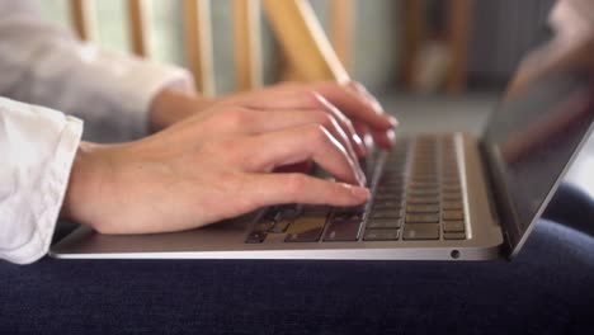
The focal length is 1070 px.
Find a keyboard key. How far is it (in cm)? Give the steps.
Location: (306, 230)
Endpoints: (284, 240), (325, 222)
Size in the image = √((325 - 284)² + (240 - 222)²) = 45 px
True size ≈ 2.1 cm
Depth = focal length × true size / size in the image = 1070 × 2.1 / 45 = 49.9 cm
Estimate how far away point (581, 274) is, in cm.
46.5
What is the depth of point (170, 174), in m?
0.518
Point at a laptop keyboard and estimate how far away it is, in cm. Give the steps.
Location: (390, 204)
Endpoints: (245, 240), (458, 179)
Size in the image = √((458 - 245)² + (240 - 179)²) = 222 px
True size ≈ 11.1 cm
Depth = focal length × true size / size in the image = 1070 × 11.1 / 222 = 53.5 cm
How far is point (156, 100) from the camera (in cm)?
74.6
